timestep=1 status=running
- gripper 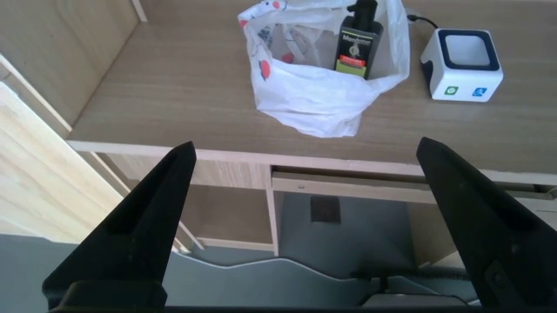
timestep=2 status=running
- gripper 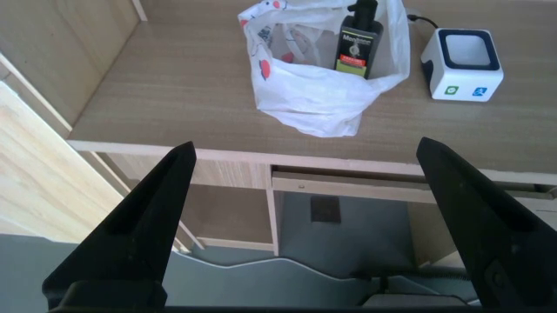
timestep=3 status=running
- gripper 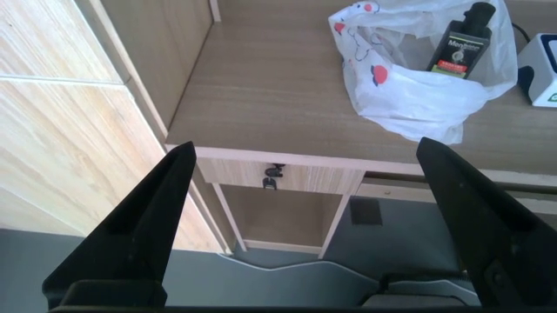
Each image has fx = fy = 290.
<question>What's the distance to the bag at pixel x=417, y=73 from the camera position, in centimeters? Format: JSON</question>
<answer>{"answer_cm": 36.3}</answer>
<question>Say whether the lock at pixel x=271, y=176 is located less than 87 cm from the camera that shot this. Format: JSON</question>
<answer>{"answer": true}</answer>
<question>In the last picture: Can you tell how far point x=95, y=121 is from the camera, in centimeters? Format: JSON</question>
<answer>{"answer_cm": 40.4}</answer>
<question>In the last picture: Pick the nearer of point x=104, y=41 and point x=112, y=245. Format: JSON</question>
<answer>{"answer": "point x=112, y=245"}</answer>
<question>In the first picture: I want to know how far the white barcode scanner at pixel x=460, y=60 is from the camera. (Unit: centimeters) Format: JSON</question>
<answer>{"answer_cm": 44.7}</answer>
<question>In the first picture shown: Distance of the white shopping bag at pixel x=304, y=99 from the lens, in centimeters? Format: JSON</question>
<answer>{"answer_cm": 39.3}</answer>
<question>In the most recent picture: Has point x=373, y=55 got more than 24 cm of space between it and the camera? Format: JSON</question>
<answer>{"answer": true}</answer>
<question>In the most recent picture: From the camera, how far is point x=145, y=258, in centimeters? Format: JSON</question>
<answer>{"answer_cm": 8.5}</answer>
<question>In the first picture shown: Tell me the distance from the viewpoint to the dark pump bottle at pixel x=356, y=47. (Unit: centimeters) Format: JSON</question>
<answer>{"answer_cm": 44.3}</answer>
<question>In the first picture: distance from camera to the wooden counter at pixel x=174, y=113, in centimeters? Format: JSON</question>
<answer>{"answer_cm": 46.0}</answer>
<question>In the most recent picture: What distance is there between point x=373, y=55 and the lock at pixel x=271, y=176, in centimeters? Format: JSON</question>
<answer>{"answer_cm": 23.3}</answer>
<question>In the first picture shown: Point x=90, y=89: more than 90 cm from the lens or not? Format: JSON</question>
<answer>{"answer": false}</answer>
